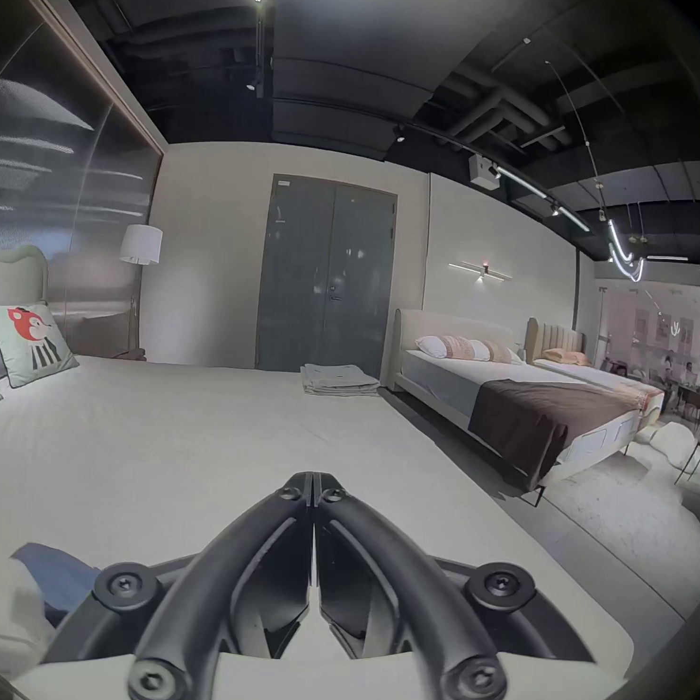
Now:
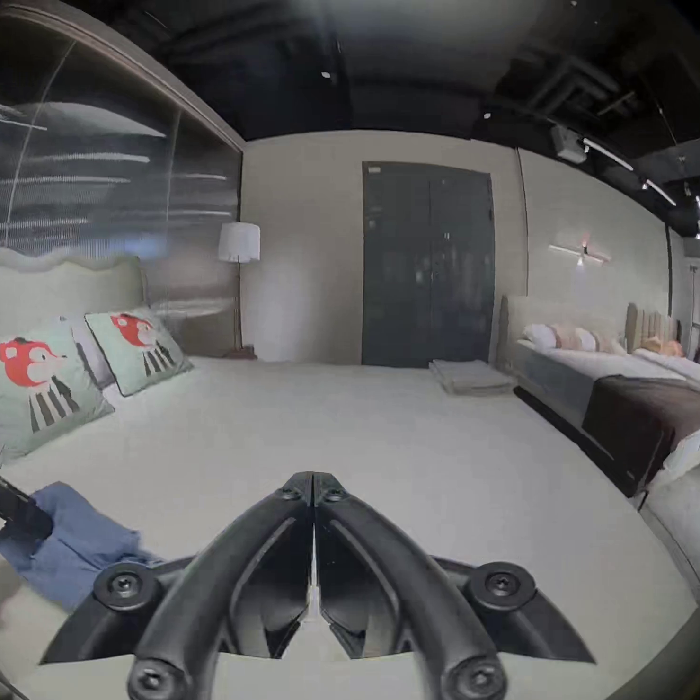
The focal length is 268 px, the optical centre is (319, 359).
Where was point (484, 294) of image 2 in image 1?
[379, 306]
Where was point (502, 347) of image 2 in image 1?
[394, 356]
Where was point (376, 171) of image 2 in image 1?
[285, 185]
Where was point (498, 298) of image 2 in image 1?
[392, 311]
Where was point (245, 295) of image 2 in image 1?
[144, 298]
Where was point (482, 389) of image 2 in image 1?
[343, 389]
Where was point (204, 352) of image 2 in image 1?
[96, 353]
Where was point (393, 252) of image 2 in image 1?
[291, 264]
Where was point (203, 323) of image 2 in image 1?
[100, 324]
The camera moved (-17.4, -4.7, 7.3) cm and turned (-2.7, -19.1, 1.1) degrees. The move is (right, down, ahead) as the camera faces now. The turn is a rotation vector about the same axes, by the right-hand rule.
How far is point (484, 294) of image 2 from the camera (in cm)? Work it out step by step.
In image 1: (379, 306)
Lens distortion: too large to triangulate
Depth by eye ≈ 247.6 cm
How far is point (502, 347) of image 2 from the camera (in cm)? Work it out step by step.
In image 1: (394, 356)
Lens distortion: too large to triangulate
Depth by eye ≈ 245.3 cm
